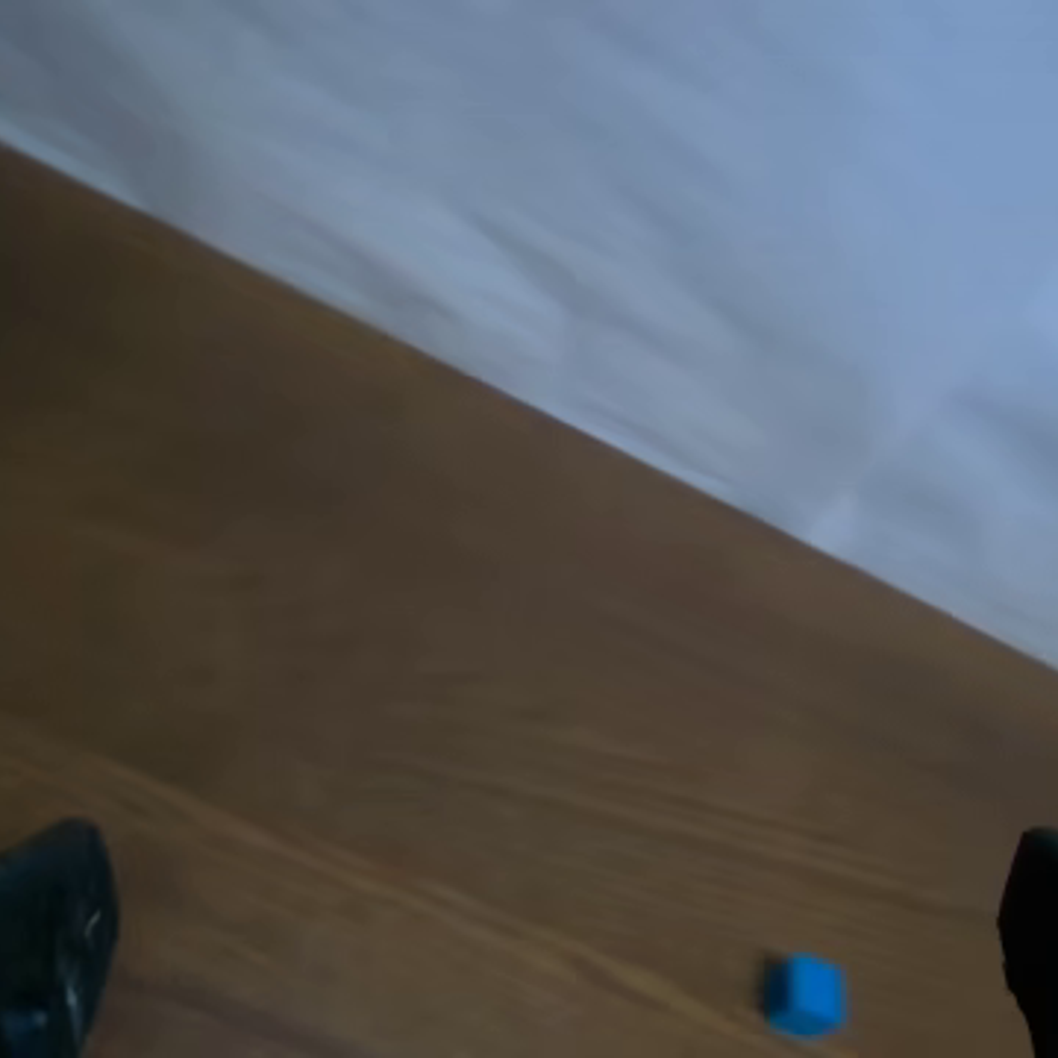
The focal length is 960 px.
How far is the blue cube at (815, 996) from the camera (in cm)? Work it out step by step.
Real size ≈ 4.1 cm
Edges: (759, 996), (847, 996)
Size in the image = 847 - 759 = 88 px
Distance = focal length * real size / size in the image = 960 * 4.1 / 88 = 44.7 cm
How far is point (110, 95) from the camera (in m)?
0.624
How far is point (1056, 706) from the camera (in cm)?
75.2
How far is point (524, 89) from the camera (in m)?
0.580
